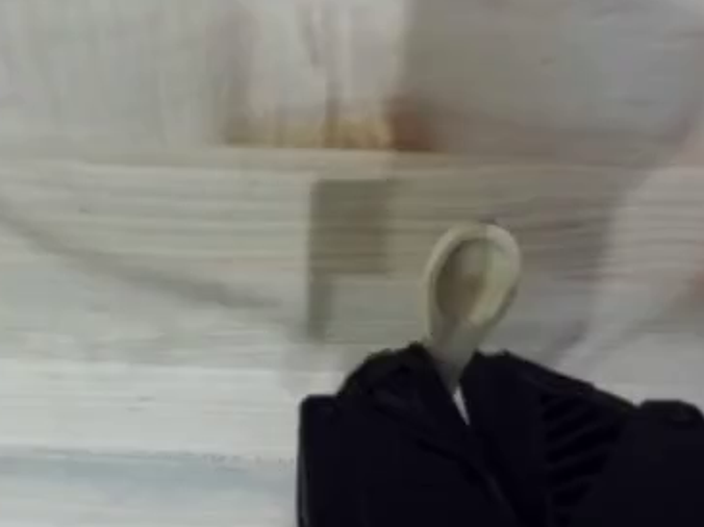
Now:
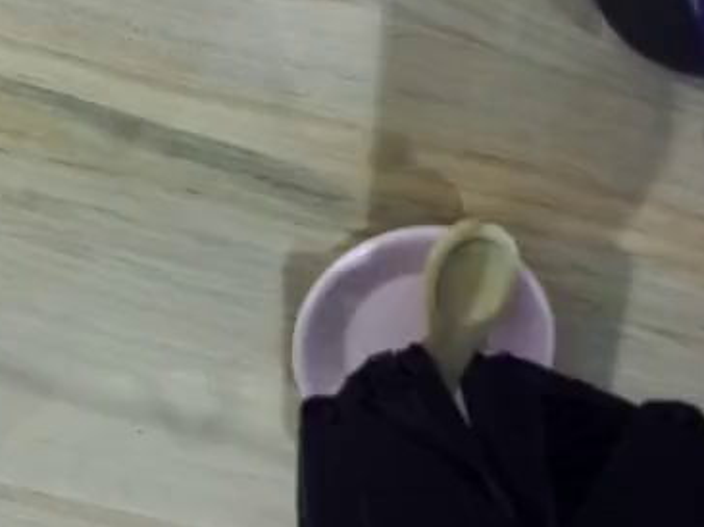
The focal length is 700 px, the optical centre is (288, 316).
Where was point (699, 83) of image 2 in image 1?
out of view
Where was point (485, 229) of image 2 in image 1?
moved
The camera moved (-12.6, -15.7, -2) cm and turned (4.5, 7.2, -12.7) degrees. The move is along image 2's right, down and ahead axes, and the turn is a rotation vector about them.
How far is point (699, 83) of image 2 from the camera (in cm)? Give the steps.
Same point in image 1: out of view, so can't triangulate
Depth ≈ 19.3 cm
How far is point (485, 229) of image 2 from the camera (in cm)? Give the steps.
Same point in image 1: it moved, so can't triangulate
Depth ≈ 20.6 cm
